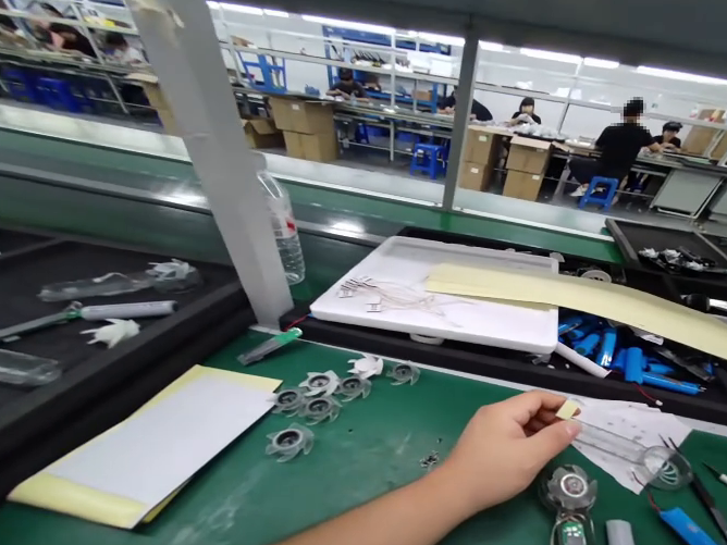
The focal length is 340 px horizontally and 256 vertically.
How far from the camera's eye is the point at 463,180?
352.5 centimetres

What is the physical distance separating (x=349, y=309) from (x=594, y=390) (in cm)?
30.1

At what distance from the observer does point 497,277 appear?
0.433 meters

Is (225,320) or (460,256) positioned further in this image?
(460,256)

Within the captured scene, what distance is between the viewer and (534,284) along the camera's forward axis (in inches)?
16.12

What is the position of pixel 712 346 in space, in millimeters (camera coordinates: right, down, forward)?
(424, 116, 303)

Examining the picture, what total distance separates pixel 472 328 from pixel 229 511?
0.275m

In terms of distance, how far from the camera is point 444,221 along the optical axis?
978 millimetres

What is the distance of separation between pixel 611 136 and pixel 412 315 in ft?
13.237

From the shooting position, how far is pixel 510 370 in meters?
0.334

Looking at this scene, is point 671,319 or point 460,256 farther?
point 460,256

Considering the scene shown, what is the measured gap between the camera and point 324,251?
0.889 metres

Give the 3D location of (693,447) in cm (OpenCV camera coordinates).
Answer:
(32.0, 23.2, 23.2)

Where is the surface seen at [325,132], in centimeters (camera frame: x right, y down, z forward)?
(-32.2, -206.5, 458.0)

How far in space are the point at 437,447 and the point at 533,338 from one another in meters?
0.169

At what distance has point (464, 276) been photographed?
0.446 m

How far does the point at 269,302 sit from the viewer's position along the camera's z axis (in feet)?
1.435

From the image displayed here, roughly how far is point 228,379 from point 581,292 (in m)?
0.416

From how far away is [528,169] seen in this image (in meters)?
3.418

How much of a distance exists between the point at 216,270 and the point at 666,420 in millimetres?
575
